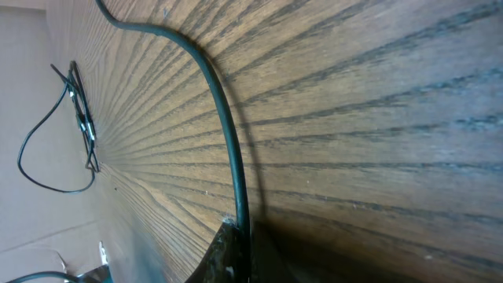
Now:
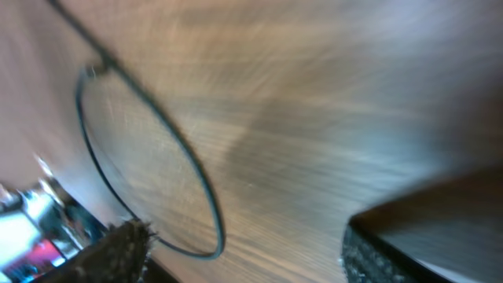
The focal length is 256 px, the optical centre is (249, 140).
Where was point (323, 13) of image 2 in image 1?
out of view
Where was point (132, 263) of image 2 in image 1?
on the gripper
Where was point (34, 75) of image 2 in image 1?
[120, 216]
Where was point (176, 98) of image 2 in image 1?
out of view
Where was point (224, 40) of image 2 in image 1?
out of view
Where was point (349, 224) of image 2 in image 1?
on the gripper
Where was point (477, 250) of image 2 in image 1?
out of view
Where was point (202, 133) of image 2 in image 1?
out of view
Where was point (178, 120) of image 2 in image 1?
out of view
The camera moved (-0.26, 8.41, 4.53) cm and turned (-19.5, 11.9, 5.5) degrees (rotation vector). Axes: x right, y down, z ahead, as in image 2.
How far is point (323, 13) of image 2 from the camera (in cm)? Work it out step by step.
Same point in image 1: out of view, so can't triangulate
Depth ≈ 6.5 cm
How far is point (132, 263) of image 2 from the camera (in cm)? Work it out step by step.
Same point in image 1: it moves with the camera, so can't triangulate
Depth ≈ 7.8 cm
